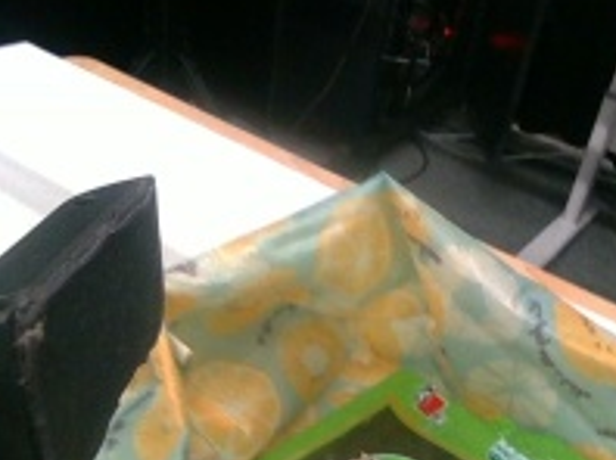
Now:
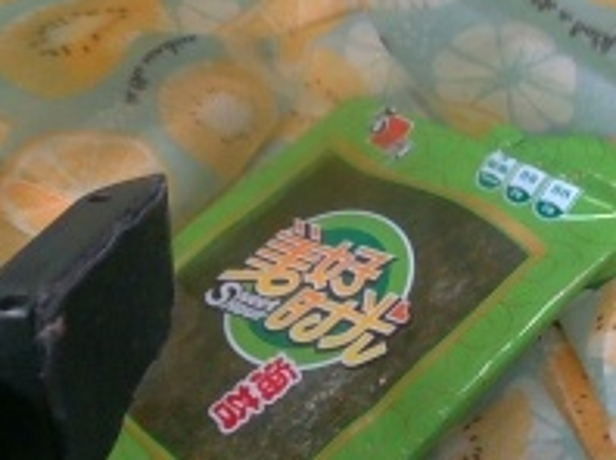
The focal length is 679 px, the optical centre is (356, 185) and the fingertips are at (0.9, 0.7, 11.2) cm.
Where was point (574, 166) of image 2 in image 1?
[548, 459]
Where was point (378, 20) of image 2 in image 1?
[443, 338]
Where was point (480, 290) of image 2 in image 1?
out of view
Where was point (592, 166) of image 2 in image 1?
out of view
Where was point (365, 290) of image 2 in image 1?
out of view
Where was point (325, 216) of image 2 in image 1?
[383, 455]
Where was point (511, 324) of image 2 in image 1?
out of view
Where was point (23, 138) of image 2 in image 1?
[196, 360]
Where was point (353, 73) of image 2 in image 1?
[393, 337]
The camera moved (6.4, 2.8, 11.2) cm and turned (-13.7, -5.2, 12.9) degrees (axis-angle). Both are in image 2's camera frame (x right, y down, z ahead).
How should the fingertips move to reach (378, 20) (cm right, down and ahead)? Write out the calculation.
In image 1: (443, 338)
Lens distortion: small
With the camera's turn undone = (443, 338) rotated by (13.7, 5.2, -12.9) degrees = (518, 146)
Shift in x = 518 - 378 = 140 px
Pixels from centre = 518 - 356 = 162 px
Depth = (focal length × move right - pixels from centre × move ahead) / shift = (679 × 6.4 - 162 × 11.2) / 140 = (4345.6 - 1814.4) / 140 = 2531.2 / 140 = 18.1 cm
Right of the camera = (x - centre x) × depth / focal length = (378 - 356) × 18.1 / 679 = 0.6 cm
Down from the camera = (y - centre y) × depth / focal length = (20 - 185) × 18.1 / 679 = -4.4 cm
Offset = (right, down, depth) - fingertips = (0.6, -4.4, 18.1) - (0.9, 0.7, 11.2) = (-0.3, -5.1, 6.9) cm
If I closed now, would that point be between the fingertips? no
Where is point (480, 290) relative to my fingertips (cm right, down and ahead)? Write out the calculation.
In image 1: out of view, so can't triangulate
Depth ≈ 15.2 cm
Right of the camera = (x - centre x) × depth / focal length = (480 - 356) × 15.2 / 679 = 2.8 cm
Down from the camera = (y - centre y) × depth / focal length = (290 - 185) × 15.2 / 679 = 2.4 cm
Offset = (right, down, depth) - fingertips = (2.8, 2.4, 15.2) - (0.9, 0.7, 11.2) = (1.9, 1.7, 4.0) cm
If I closed now, would that point be between the fingertips? no
